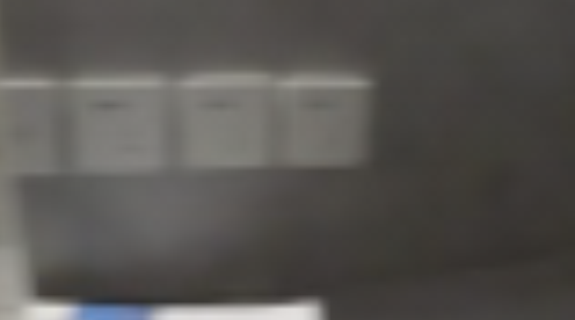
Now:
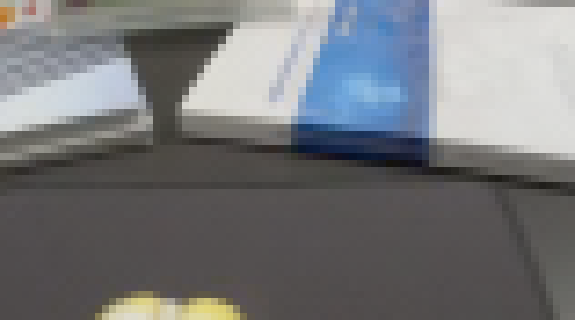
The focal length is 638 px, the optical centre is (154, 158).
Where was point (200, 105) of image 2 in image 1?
out of view
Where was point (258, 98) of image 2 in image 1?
out of view
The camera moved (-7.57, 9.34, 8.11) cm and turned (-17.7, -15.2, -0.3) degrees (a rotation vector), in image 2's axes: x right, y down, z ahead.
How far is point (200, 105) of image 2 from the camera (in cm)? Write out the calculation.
Same point in image 1: out of view, so can't triangulate
Estimated depth: about 39.7 cm
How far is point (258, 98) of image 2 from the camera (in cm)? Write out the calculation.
Same point in image 1: out of view, so can't triangulate
Estimated depth: about 39.6 cm
